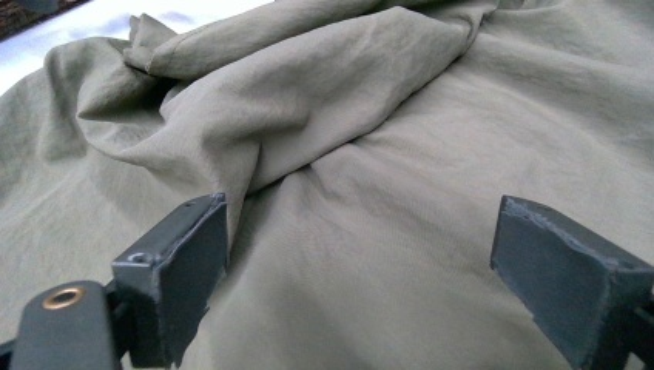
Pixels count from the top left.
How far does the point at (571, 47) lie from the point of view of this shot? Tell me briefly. Looking through the camera, the point at (571, 47) is about 190 millimeters away.
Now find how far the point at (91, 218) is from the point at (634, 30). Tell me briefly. Taking depth into account, the point at (634, 30) and the point at (91, 218) are 310 millimeters apart.
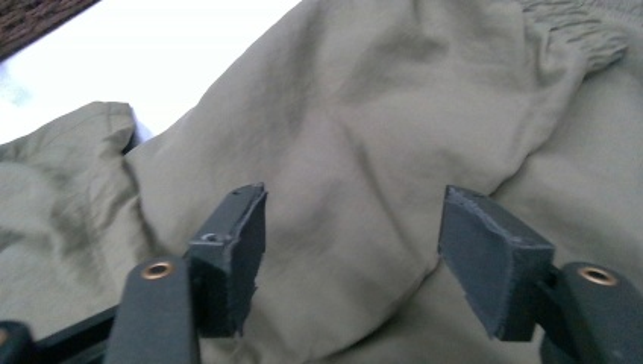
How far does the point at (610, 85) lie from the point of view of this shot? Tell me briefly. Looking through the camera, the point at (610, 85) is about 168 millimeters away.
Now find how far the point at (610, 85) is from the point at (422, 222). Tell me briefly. Taking depth into account, the point at (422, 222) and the point at (610, 85) are 122 millimeters apart.
